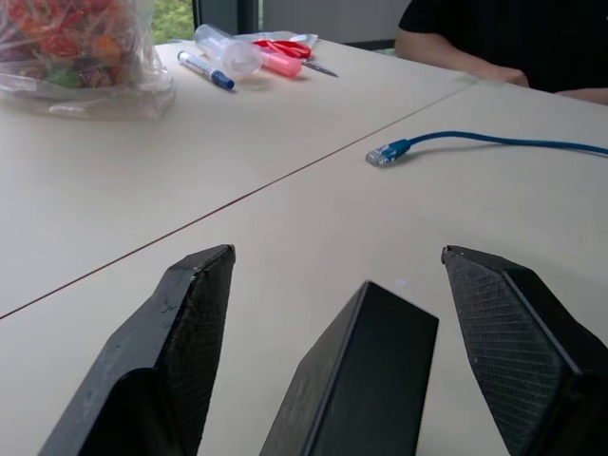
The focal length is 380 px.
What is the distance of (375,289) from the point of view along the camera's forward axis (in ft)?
0.27

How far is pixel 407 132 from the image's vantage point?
34.4 cm

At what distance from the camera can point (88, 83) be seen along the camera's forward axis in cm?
33.9

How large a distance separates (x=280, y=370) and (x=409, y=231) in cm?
12.2

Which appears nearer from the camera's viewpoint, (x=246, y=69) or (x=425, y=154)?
(x=425, y=154)

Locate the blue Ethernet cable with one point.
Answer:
[495,141]

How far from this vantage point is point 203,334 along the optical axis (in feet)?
0.24

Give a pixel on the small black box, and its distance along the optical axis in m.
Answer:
(367, 381), 0.073 m

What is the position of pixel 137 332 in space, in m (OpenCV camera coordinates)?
(-0.028, 0.017, 0.063)

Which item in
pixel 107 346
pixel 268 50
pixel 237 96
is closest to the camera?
pixel 107 346

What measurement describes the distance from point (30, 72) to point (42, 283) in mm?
244

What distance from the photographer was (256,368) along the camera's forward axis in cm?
12.9

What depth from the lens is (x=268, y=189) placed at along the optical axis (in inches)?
9.72

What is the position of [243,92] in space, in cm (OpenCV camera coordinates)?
(-6.4, -14.7, 40.2)

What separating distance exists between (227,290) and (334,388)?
0.130 feet

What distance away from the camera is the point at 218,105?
1.191 feet

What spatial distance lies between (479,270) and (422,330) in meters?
0.02

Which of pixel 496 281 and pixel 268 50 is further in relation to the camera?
pixel 268 50

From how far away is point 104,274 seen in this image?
0.577ft
